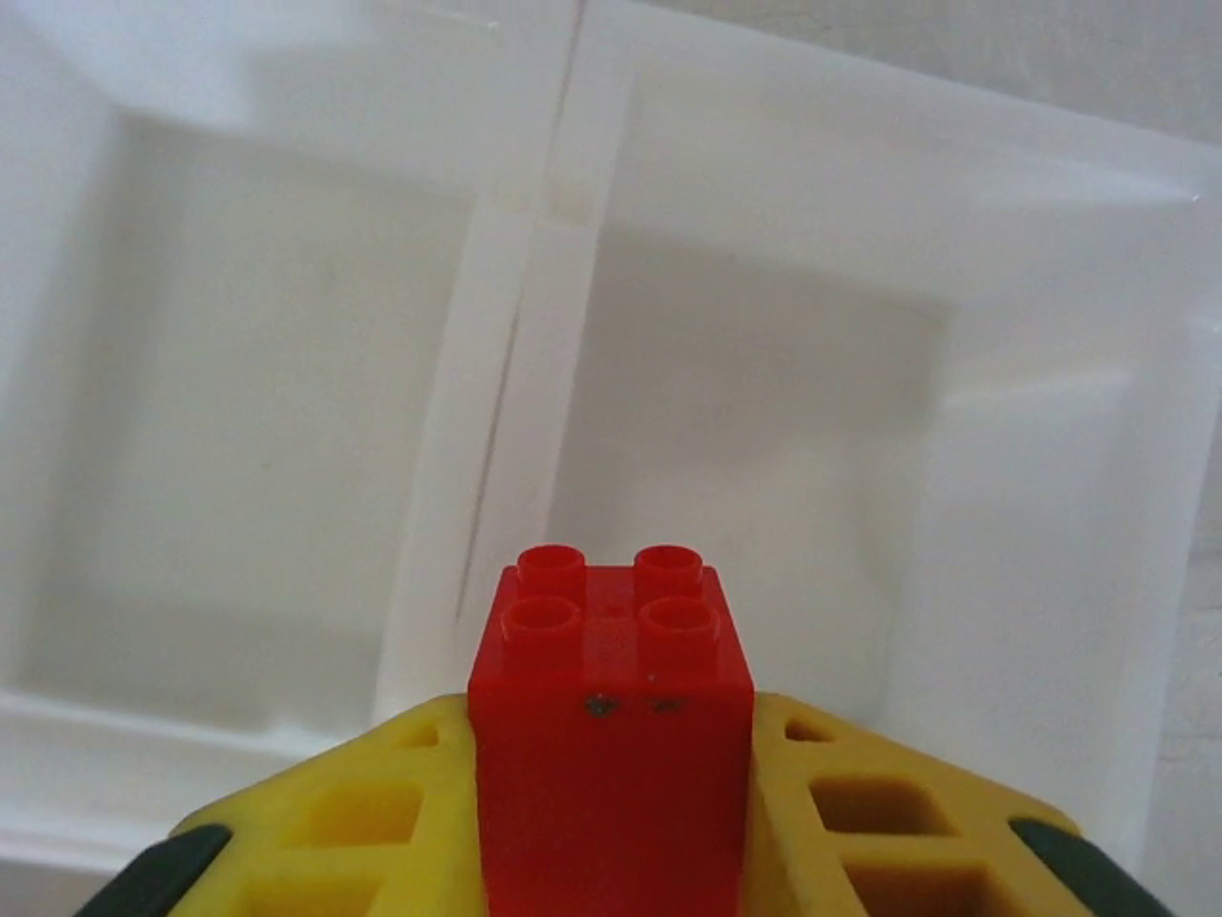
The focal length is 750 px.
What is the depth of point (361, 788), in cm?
6.8
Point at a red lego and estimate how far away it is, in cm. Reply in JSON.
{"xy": [608, 692], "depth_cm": 7.7}
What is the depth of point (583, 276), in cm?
12.2
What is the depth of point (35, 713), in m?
0.187
